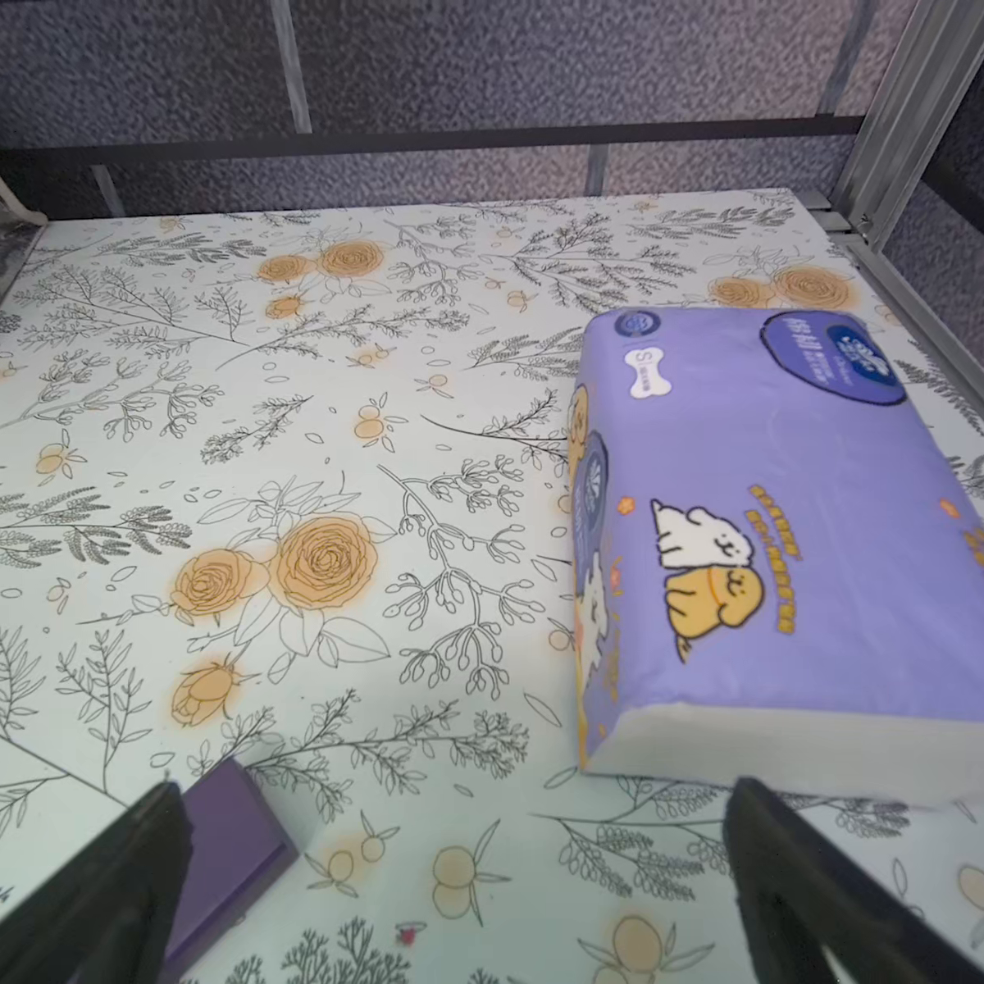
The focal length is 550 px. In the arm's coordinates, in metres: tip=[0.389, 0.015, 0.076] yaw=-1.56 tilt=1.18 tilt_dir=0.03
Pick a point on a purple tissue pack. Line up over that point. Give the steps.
Purple tissue pack: pixel (810, 640)
Going straight down, the gripper lands at: (461, 881)
Gap right in the image ≈ 0.078 m
Gap up in the image ≈ 0.034 m
Image right, in the arm's axes = (cos(yaw), sin(yaw)) = (cos(-1.56), sin(-1.56)) = (0.011, -1.000)
Image up, in the arm's axes = (-sin(yaw), cos(yaw)) = (1.000, 0.011)
Move = gap right · image right + gap up · image up = 0.078 · (0.011, -1.000) + 0.034 · (1.000, 0.011) = (0.035, -0.078) m
New position = tip + move = (0.389, 0.015) + (0.035, -0.078) = (0.424, -0.063) m
Distance to move = √(0.035² + (-0.078)²) = 0.085 m
Lined up already (within 0.02 m)? 0.085 ≥ 0.02, so no
